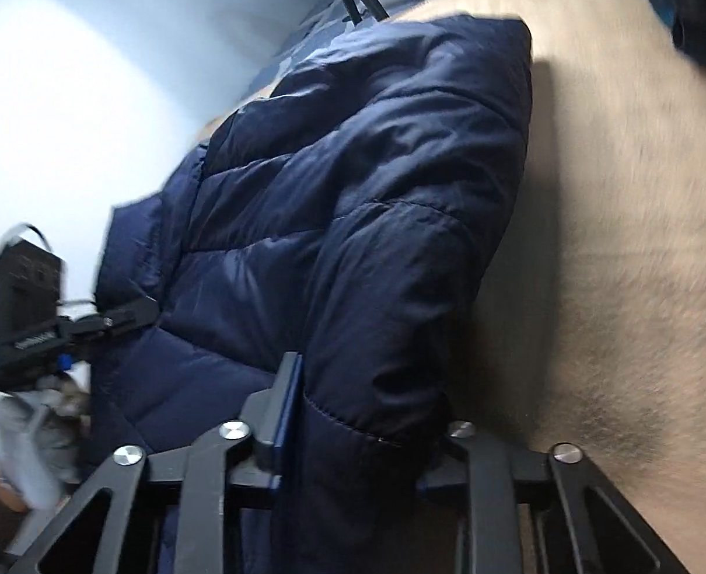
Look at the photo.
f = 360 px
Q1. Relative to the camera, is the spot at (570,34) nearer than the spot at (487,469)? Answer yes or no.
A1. No

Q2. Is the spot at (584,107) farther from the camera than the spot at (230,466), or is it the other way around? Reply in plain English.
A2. When the spot at (584,107) and the spot at (230,466) are compared by camera distance, the farther is the spot at (584,107).

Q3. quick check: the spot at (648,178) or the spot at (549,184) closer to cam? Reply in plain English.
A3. Of the spot at (648,178) and the spot at (549,184), the lower depth value goes to the spot at (648,178).

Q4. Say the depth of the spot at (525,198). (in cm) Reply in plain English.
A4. The camera's distance to the spot at (525,198) comes out to 14.9cm.

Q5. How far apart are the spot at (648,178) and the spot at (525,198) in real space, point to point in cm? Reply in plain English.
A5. Between the spot at (648,178) and the spot at (525,198), the distance is 6.1cm.

